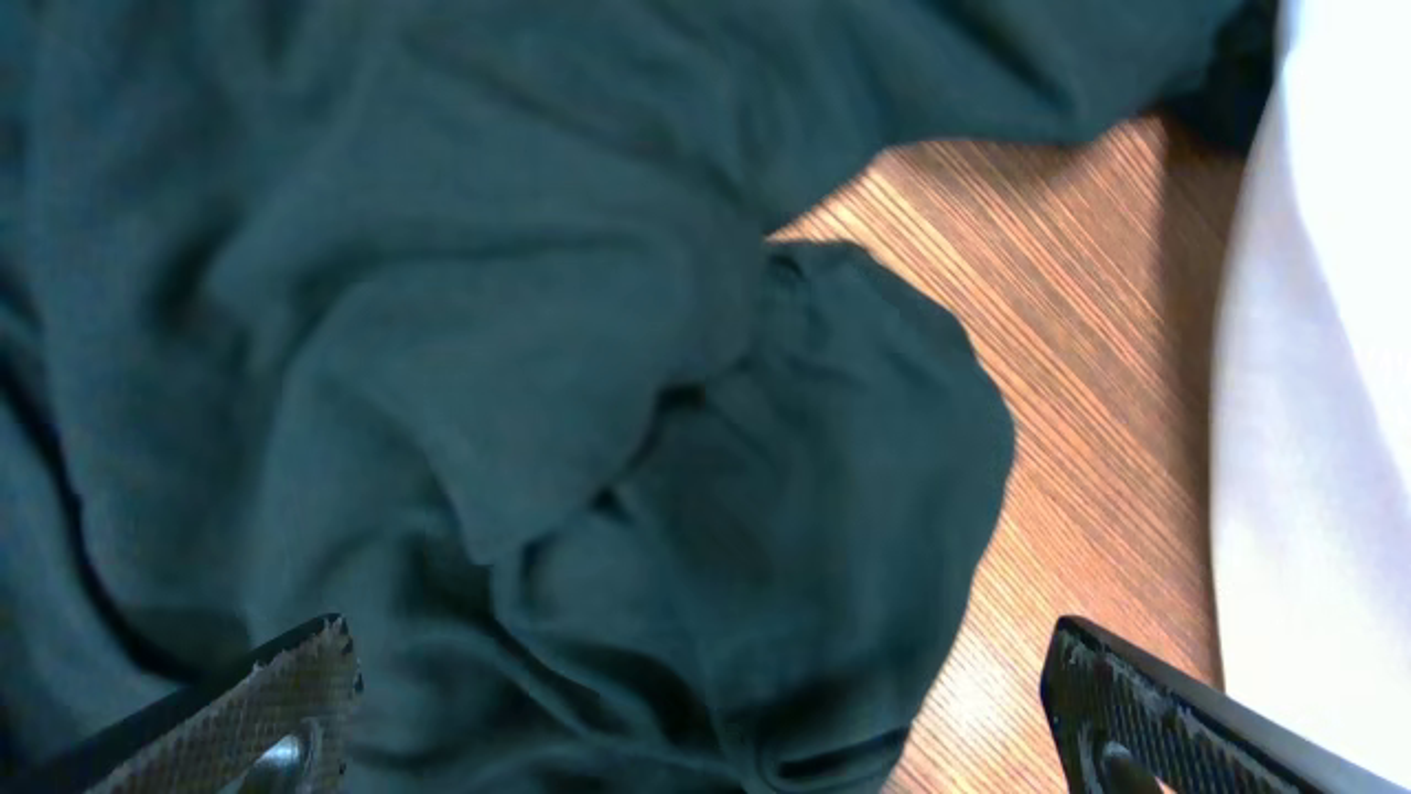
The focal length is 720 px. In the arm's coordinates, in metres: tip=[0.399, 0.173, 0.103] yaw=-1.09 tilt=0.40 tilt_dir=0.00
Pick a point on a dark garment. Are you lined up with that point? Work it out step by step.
Dark garment: pixel (437, 387)
Going straight down, the gripper lands at: (636, 500)
Error right in the image ≈ -0.043 m
Error up in the image ≈ 0.029 m
Image right, in the arm's axes = (cos(yaw), sin(yaw)) = (cos(-1.09), sin(-1.09)) = (0.462, -0.887)
Image up, in the arm's axes = (-sin(yaw), cos(yaw)) = (0.887, 0.462)
Move = error right · image right + error up · image up = -0.043 · (0.462, -0.887) + 0.029 · (0.887, 0.462) = (0.006, 0.052) m
Goal = tip + move = (0.399, 0.173) + (0.006, 0.052) = (0.405, 0.225) m
Distance to move = √(0.006² + 0.052²) = 0.052 m
Lined up (within 0.02 m)? 0.052 ≥ 0.02, so no
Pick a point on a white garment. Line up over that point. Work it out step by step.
White garment: pixel (1310, 548)
Going straight down, the gripper lands at: (636, 500)
Error right in the image ≈ 0.230 m
Error up in the image ≈ -0.030 m
Image right, in the arm's axes = (cos(yaw), sin(yaw)) = (cos(-1.09), sin(-1.09)) = (0.462, -0.887)
Image up, in the arm's axes = (-sin(yaw), cos(yaw)) = (0.887, 0.462)
Move = error right · image right + error up · image up = 0.230 · (0.462, -0.887) + (-0.030) · (0.887, 0.462) = (0.080, -0.218) m
Goal = tip + move = (0.399, 0.173) + (0.080, -0.218) = (0.479, -0.045) m
Distance to move = √(0.080² + (-0.218)²) = 0.232 m
Lined up to begin with (within 0.02 m)? 0.232 ≥ 0.02, so no
